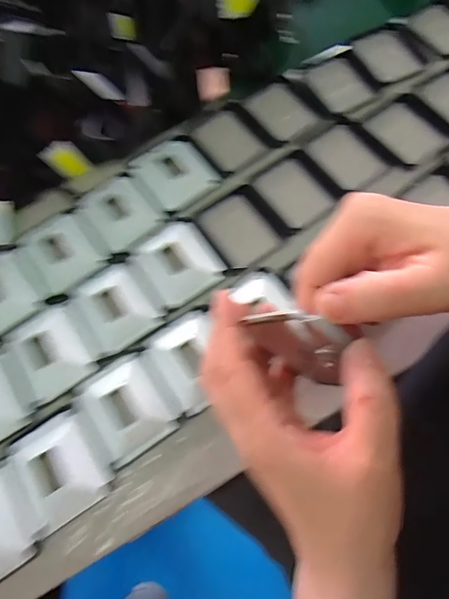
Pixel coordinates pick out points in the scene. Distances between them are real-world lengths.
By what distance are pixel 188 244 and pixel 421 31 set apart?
0.401m

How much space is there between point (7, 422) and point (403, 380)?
302 millimetres

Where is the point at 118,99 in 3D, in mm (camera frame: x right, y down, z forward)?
(-109, -206, 398)

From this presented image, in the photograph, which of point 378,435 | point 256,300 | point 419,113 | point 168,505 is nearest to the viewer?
point 378,435

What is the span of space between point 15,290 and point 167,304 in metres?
0.146

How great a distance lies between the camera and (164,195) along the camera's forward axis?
392mm

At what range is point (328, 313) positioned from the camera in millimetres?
171

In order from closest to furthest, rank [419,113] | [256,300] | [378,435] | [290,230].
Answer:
[378,435] < [256,300] < [290,230] < [419,113]

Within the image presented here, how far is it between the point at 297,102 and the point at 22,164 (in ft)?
0.996

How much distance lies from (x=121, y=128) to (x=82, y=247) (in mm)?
139

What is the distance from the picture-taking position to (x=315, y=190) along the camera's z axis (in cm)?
38.4

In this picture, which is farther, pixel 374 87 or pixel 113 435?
pixel 374 87

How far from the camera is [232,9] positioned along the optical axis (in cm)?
46.0

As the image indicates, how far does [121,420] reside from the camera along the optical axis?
306 mm

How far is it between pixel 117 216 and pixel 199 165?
10.2 cm

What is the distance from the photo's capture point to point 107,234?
37.4 centimetres

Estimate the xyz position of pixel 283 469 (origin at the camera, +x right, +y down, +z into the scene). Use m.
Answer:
(0.026, 0.074, 0.169)

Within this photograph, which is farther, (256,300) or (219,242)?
(219,242)

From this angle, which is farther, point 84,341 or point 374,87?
point 374,87

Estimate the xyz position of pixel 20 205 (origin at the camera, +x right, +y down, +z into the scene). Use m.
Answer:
(-0.211, -0.097, 0.401)

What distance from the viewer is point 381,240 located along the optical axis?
0.176 meters

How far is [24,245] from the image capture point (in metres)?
0.378

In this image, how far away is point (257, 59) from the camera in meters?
0.461
